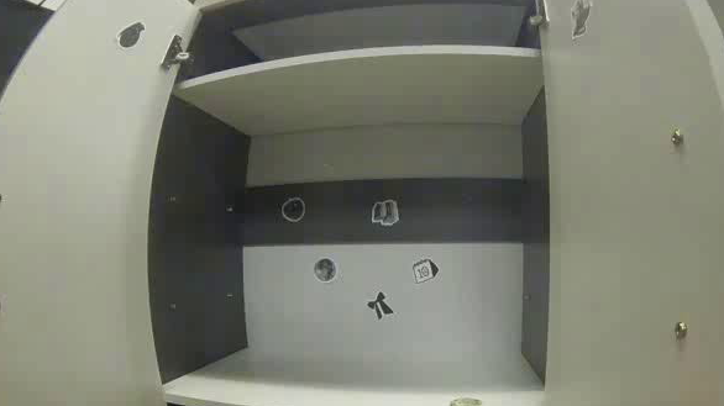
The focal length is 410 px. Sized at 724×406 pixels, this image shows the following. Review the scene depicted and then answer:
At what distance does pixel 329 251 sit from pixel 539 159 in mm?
384

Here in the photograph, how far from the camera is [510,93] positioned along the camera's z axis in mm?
521

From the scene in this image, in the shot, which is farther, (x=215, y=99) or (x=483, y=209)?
(x=483, y=209)

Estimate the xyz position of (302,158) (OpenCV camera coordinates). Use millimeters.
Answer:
(-112, -95, 720)

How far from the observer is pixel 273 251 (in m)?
0.70

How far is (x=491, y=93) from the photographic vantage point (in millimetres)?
532

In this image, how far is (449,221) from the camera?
0.65m

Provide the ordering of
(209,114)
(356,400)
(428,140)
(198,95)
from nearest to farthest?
(356,400) → (198,95) → (209,114) → (428,140)

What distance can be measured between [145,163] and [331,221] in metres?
0.35

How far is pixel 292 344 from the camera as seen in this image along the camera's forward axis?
0.67 meters

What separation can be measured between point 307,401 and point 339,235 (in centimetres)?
35.4

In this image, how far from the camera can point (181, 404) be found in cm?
38.4

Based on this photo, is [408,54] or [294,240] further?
[294,240]

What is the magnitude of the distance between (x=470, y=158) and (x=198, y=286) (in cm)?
49.7

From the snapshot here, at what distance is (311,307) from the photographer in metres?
0.67

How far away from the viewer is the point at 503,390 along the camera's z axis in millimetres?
375

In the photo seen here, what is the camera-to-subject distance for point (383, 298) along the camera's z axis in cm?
64.9

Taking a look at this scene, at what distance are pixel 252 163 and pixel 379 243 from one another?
304 mm

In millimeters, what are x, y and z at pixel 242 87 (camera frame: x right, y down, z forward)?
(-172, -188, 513)

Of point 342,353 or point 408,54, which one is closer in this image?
point 408,54

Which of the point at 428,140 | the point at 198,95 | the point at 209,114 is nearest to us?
the point at 198,95

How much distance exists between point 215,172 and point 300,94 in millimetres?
197

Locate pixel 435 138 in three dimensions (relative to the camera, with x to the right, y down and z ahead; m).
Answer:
(0.123, -0.130, 0.681)
